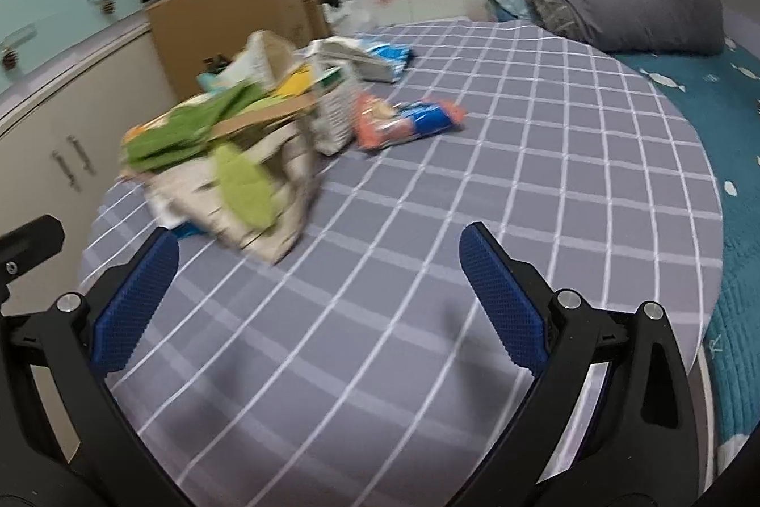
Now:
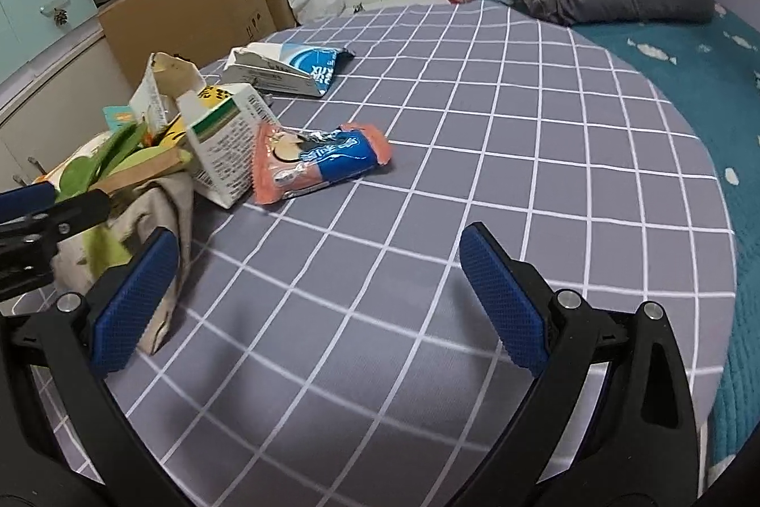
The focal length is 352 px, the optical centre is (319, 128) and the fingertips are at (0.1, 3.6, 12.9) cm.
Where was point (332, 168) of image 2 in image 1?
[423, 122]
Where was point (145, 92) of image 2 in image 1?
[247, 64]
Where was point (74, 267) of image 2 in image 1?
[192, 195]
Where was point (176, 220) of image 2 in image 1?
[311, 147]
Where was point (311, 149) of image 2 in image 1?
[405, 110]
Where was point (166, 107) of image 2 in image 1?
[270, 76]
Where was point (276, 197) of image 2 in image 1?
[378, 143]
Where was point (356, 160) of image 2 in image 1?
[439, 118]
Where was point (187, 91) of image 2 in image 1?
[284, 66]
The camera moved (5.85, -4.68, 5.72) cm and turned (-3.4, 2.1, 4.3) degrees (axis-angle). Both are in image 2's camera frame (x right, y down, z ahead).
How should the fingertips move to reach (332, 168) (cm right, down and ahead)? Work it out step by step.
Match in image 1: (423, 122)
Lens distortion: small
Corrected for the turn = (423, 122) rotated by (3.4, -2.1, -4.3) degrees = (408, 94)
Parallax in x = 408 - 332 = 76 px
Pixels from centre = 408 - 319 = 89 px
Depth = (focal length · move right - pixels from centre · move ahead) / parallax = (352 · 5.85 - 89 · 5.72) / 76 = (2059.2 - 509.08) / 76 = 1550.12 / 76 = 20.4 cm
Right of the camera = (x - centre x) · depth / focal length = (332 - 319) · 20.4 / 352 = 0.8 cm
Down from the camera = (y - centre y) · depth / focal length = (168 - 128) · 20.4 / 352 = 2.3 cm
Offset = (right, down, depth) - fingertips = (0.8, 2.3, 20.4) - (0.1, 3.6, 12.9) = (0.7, -1.3, 7.5) cm
Between the fingers? no
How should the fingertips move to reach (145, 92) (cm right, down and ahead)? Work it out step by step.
Match in image 1: (247, 64)
Lens distortion: too large to triangulate
Depth ≈ 27.1 cm
Right of the camera ≈ -14.8 cm
Down from the camera ≈ -3.0 cm
Offset = (right, down, depth) - fingertips = (-14.8, -3.0, 27.1) - (0.1, 3.6, 12.9) = (-14.9, -6.6, 14.2) cm
Between the fingers? no
